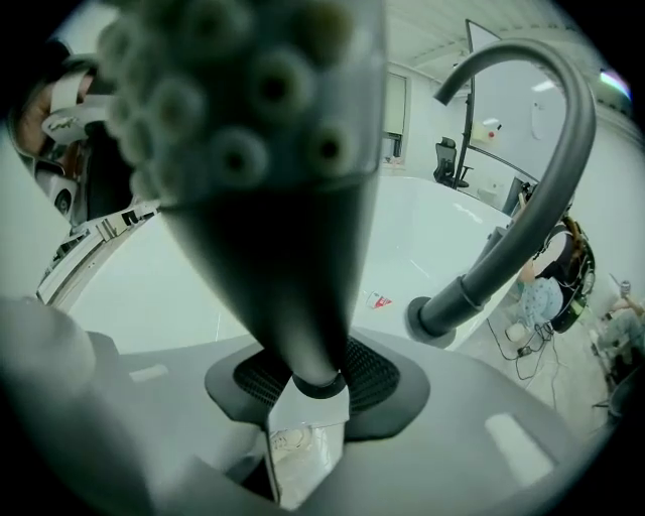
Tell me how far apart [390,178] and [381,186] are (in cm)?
7.9

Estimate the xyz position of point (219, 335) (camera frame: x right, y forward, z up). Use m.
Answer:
(-0.428, 0.529, -0.356)

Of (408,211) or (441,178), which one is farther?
(441,178)

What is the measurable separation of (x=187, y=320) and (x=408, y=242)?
1.24 meters

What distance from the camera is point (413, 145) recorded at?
2682mm

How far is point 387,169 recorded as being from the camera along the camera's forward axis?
119.55 inches

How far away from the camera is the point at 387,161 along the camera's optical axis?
2.98 metres

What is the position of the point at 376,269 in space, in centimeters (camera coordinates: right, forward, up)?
(29.6, 76.0, -9.3)

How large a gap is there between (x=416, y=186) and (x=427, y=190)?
0.07 m

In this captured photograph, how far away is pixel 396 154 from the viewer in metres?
3.00

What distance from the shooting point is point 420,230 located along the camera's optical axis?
78.7 cm

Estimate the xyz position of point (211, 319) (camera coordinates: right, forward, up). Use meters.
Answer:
(-0.486, 0.560, -0.306)

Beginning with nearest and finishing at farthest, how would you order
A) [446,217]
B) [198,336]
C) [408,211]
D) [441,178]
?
[198,336] < [446,217] < [408,211] < [441,178]

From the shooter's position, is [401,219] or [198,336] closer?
[198,336]

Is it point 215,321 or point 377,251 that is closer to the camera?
point 215,321

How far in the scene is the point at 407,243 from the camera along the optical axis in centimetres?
85.1

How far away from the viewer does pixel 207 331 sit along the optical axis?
52.6cm

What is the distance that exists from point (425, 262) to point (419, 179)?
485 millimetres

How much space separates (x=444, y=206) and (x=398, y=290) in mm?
513

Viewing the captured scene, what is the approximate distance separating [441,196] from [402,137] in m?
3.31

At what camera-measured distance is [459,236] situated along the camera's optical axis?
1.954 ft

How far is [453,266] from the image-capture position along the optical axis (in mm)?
649

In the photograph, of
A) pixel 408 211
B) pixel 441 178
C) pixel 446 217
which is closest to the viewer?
pixel 446 217
